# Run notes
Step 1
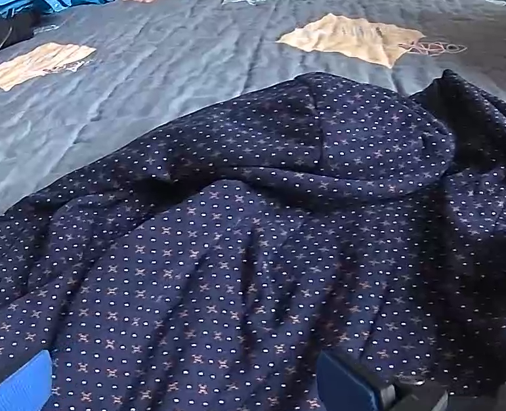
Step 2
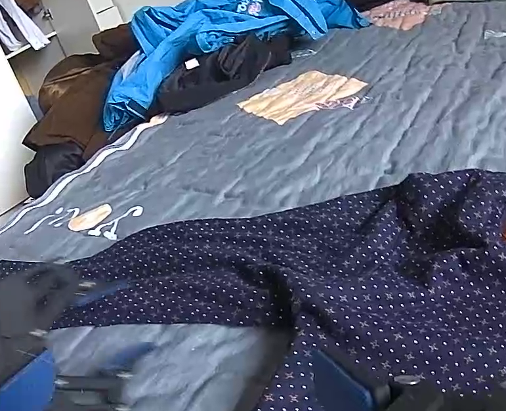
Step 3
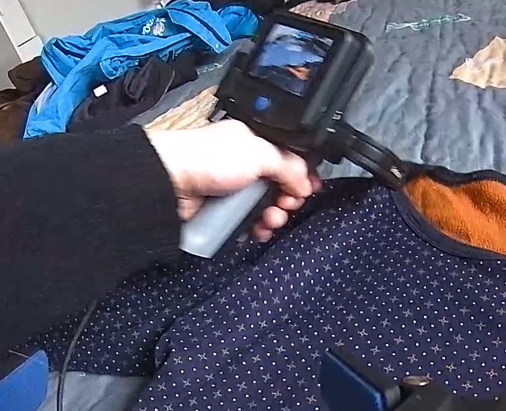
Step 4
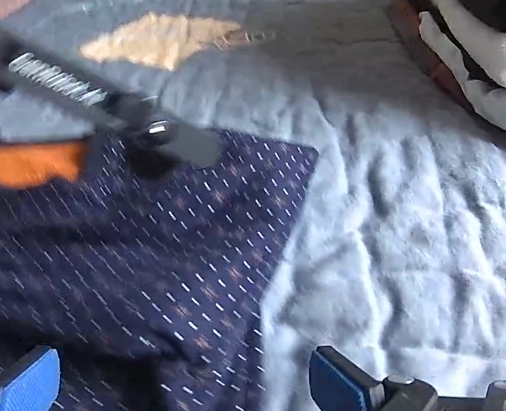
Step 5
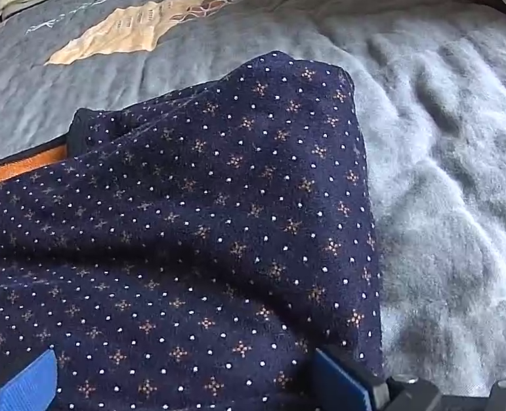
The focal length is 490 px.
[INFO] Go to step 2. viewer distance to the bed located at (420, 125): 23.1 inches
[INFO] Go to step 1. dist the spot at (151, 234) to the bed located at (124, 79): 15.2 inches
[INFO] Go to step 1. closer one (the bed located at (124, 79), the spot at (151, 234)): the spot at (151, 234)
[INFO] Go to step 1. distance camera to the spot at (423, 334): 9.4 inches
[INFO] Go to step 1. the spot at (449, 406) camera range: 3.4 inches
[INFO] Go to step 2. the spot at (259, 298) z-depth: 15.0 inches
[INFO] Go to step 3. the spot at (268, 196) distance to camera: 12.9 inches
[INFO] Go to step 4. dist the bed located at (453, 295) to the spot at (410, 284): 1.0 inches
